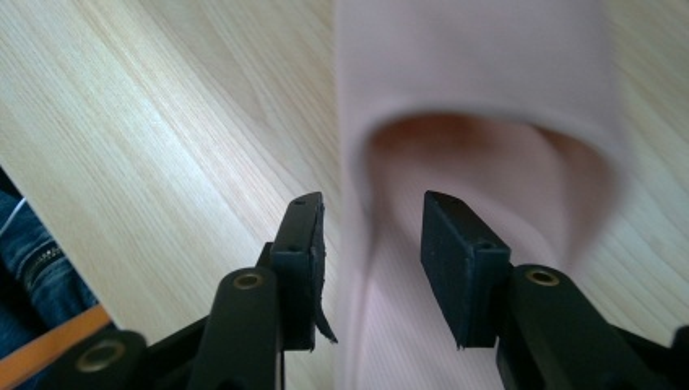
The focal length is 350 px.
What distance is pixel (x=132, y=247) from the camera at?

Maybe 6.9 in.

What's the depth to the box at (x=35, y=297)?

I'd need a view that shows the box, and this one doesn't.

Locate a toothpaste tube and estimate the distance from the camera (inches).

I can't see the toothpaste tube here.

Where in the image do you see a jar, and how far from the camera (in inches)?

I can't tell, because I don't see any jar.

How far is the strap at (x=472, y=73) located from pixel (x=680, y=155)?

roughly 3.8 in

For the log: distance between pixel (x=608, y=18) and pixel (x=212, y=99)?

Around 7.4 in, point to point.

